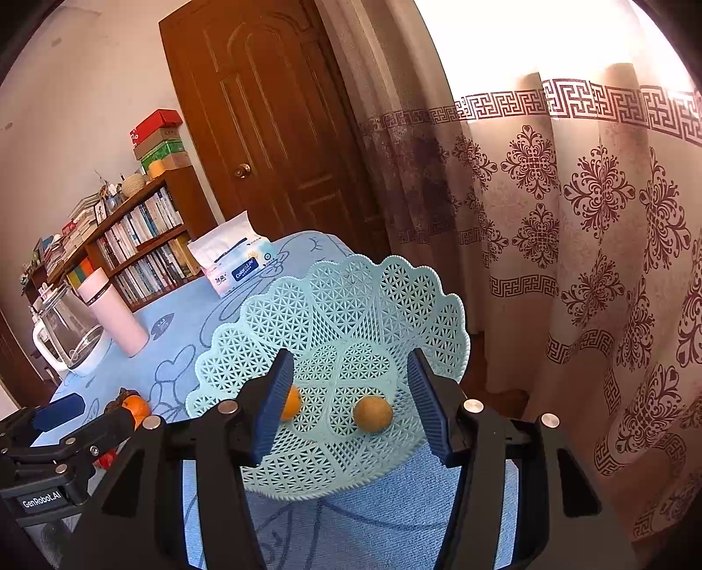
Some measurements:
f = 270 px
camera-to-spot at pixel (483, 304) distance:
0.859 m
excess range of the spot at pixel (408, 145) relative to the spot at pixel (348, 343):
0.468 m
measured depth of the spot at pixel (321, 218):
1.279 m
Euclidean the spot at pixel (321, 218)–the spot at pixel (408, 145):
0.651 m
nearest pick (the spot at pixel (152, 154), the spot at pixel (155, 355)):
the spot at pixel (155, 355)
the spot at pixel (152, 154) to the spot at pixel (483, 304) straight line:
1.559 m
